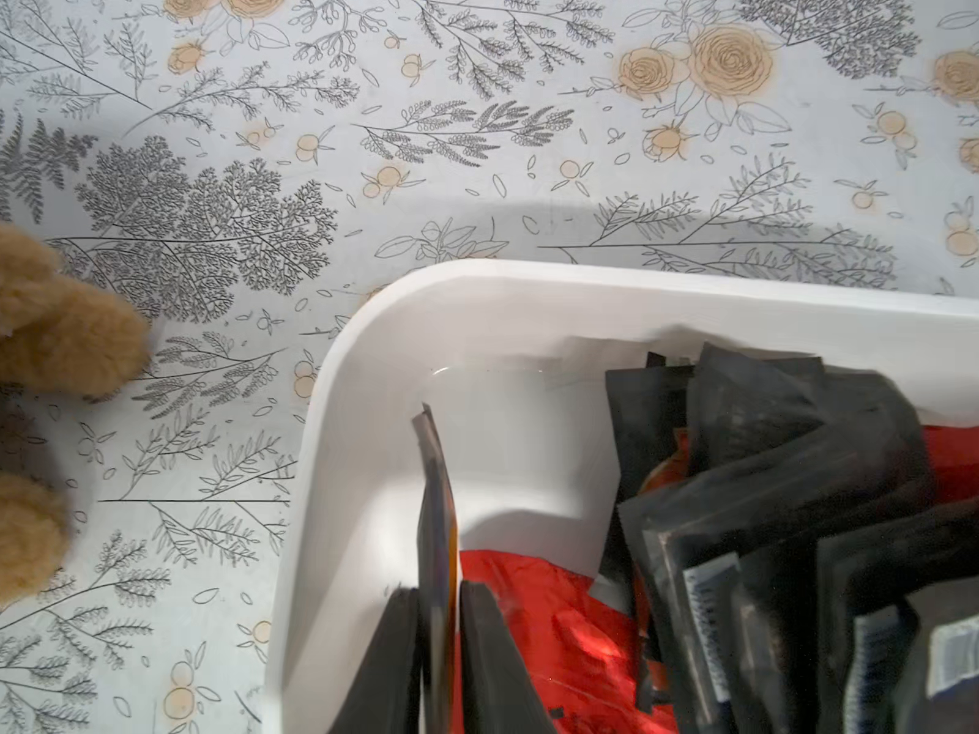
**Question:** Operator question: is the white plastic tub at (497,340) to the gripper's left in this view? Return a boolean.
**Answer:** false

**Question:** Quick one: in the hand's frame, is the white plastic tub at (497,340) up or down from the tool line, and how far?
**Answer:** Go 2.4 centimeters up.

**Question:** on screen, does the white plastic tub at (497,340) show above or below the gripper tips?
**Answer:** The white plastic tub at (497,340) appears above the gripper tips in the frame.

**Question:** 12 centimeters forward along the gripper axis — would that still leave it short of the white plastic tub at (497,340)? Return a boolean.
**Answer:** false

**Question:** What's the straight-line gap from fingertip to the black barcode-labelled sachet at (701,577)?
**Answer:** It measures 7.1 centimeters.

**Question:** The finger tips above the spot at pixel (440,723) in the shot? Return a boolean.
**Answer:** True.

